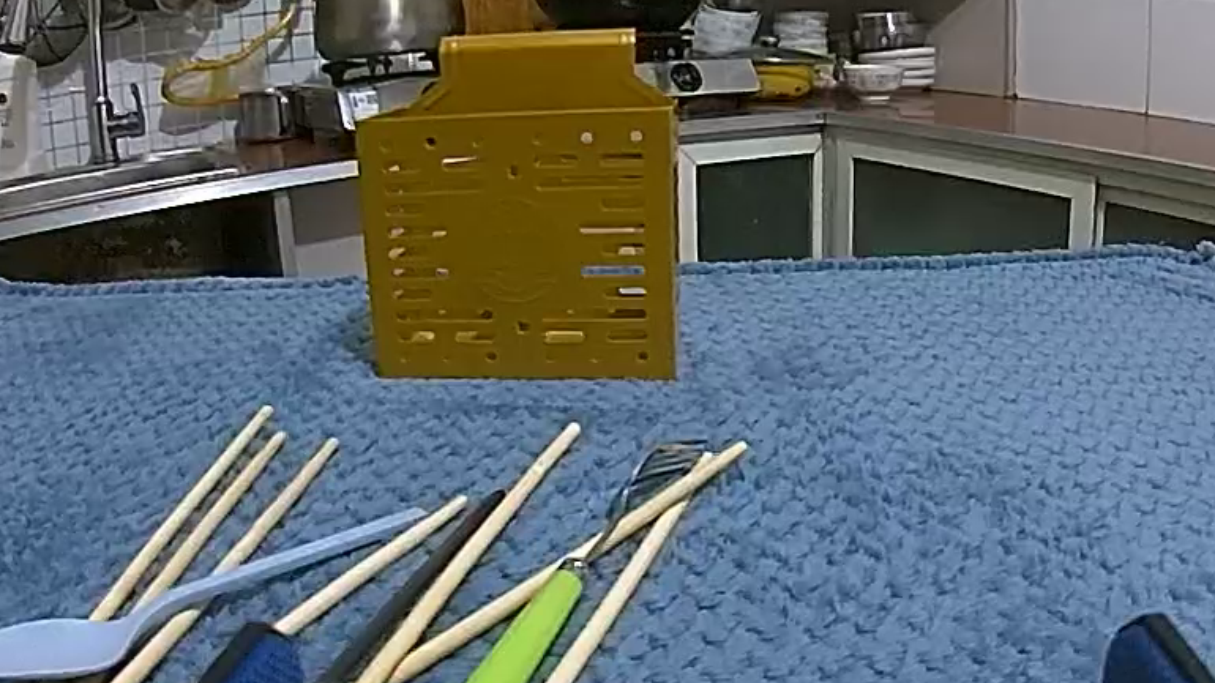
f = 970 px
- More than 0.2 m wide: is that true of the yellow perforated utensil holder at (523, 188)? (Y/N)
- N
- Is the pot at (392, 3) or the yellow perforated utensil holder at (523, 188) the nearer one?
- the yellow perforated utensil holder
